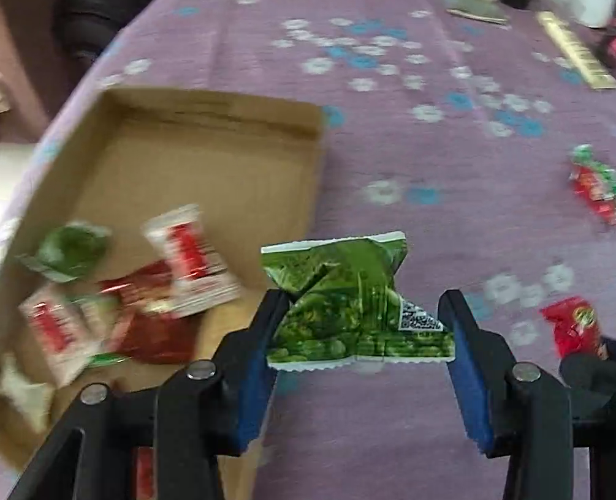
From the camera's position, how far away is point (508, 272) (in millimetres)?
234

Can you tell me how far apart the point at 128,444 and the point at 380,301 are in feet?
0.253

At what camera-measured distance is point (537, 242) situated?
24.2 centimetres

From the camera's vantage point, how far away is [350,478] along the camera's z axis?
18.4cm

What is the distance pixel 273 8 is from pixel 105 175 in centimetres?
27.3

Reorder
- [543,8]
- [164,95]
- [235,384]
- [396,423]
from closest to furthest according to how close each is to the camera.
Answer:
[235,384], [396,423], [164,95], [543,8]

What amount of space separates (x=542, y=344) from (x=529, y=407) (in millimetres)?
187

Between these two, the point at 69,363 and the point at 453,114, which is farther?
the point at 453,114

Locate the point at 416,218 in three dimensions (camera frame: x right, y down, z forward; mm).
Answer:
(75, -21, 255)

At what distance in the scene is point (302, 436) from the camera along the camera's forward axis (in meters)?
0.196

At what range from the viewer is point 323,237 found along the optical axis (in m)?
0.250

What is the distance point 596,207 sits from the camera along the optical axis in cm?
24.8

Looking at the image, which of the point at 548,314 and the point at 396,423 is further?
the point at 396,423

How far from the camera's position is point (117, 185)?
26.7cm

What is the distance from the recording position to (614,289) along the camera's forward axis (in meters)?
0.221

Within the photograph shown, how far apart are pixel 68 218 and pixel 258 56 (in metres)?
0.229

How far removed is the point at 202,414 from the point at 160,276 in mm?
161

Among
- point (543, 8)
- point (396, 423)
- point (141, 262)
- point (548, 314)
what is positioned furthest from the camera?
point (543, 8)

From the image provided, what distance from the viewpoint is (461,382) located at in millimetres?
85

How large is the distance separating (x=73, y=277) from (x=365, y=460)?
212 mm

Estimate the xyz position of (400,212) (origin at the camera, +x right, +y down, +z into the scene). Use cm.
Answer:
(6.4, -2.6, 25.7)

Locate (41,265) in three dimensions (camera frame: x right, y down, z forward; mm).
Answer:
(-180, 16, 207)

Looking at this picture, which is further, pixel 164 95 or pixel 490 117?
pixel 490 117
